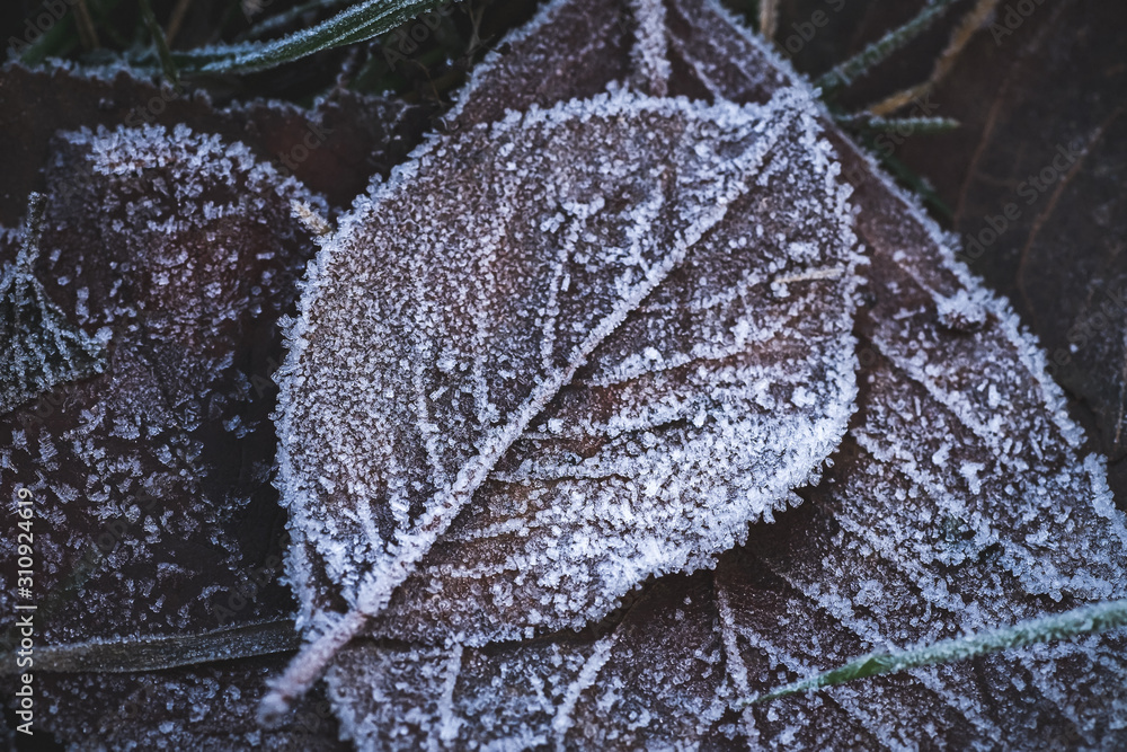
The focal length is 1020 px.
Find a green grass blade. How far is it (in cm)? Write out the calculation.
Location: (898, 124)
Edges: (834, 120), (958, 126)
Size in the image = √((958 - 834)² + (126 - 120)²) = 124 px
Physical size ≈ 1.1 cm
Distance = focal length · physical size / size in the image = 1020 · 1.1 / 124 = 9.0 cm
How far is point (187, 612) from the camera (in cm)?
7.2
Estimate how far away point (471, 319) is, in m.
0.072
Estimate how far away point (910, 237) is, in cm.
8.0
